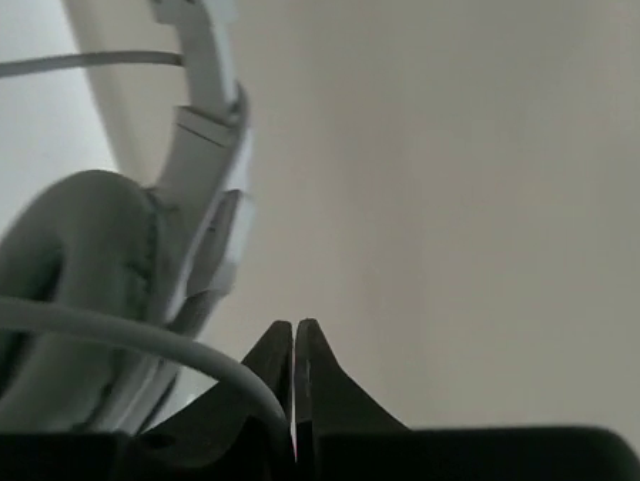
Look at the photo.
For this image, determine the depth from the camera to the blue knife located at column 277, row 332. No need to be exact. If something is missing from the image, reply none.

none

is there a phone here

No

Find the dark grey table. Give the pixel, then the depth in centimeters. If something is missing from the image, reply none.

none

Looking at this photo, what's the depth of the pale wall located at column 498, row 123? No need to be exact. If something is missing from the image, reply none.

Approx. 46 centimetres

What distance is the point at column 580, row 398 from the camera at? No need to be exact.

Approx. 54 centimetres

